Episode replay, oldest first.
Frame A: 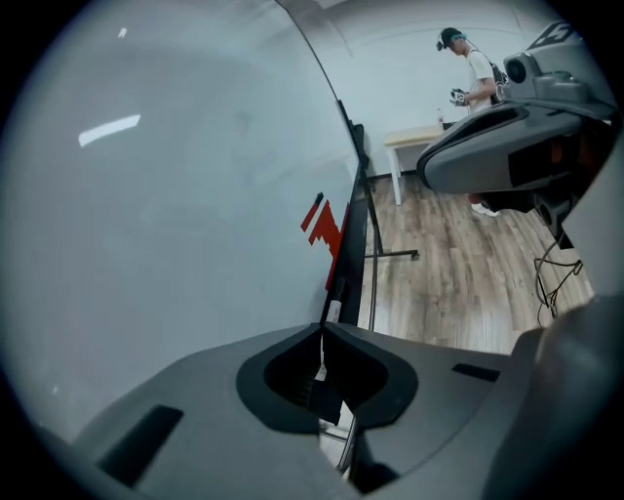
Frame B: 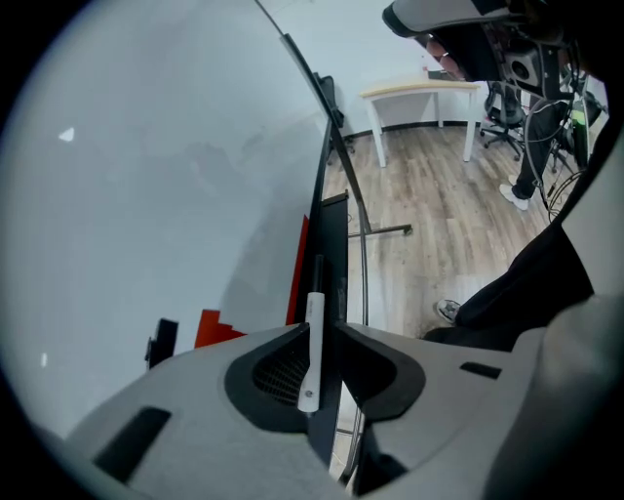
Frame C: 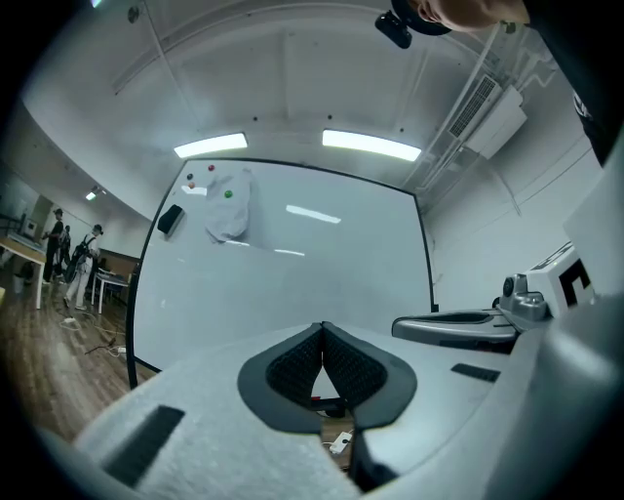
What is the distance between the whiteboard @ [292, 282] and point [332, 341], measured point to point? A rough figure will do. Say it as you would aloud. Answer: Thirty-eight centimetres
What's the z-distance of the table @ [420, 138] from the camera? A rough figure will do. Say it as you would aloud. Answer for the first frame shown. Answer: Ninety-seven centimetres
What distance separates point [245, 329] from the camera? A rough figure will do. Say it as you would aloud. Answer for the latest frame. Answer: Thirty-nine centimetres
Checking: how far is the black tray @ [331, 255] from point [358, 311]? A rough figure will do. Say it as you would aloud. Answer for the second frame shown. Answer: Eighty centimetres
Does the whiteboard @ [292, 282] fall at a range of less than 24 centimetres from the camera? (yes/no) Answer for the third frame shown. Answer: No
